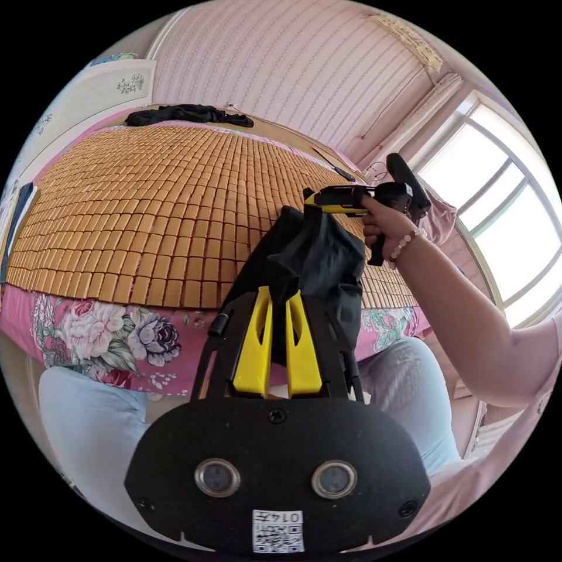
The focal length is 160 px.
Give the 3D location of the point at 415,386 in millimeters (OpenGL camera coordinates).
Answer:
(279, -211, -244)

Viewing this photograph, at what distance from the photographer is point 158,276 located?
0.648 ft

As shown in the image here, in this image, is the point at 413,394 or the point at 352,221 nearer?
the point at 413,394

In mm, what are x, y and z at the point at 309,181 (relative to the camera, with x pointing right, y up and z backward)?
(104, 424, -583)

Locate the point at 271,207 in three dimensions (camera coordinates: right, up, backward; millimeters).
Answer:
(-31, 200, -388)

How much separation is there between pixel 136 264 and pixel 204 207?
17.4cm

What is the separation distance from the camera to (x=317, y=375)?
2.54 inches

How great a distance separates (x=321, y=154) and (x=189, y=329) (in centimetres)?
140.7

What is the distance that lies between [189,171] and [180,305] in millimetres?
367

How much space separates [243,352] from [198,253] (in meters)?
0.222

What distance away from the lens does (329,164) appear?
0.953 metres

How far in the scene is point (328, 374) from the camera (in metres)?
0.064

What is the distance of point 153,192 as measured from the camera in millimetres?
245

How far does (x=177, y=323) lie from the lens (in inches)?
7.25

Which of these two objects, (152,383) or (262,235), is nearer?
(152,383)

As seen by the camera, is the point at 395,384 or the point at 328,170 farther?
the point at 328,170

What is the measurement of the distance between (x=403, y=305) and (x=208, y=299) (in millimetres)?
548

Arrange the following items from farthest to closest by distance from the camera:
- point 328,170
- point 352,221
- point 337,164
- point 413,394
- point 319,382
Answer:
1. point 337,164
2. point 328,170
3. point 352,221
4. point 413,394
5. point 319,382

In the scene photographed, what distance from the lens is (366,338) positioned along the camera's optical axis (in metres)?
0.329

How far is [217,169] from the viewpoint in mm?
378

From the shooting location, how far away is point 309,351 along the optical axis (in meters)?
0.075

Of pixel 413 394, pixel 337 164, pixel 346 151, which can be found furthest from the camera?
pixel 346 151

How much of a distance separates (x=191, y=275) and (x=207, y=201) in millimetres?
185
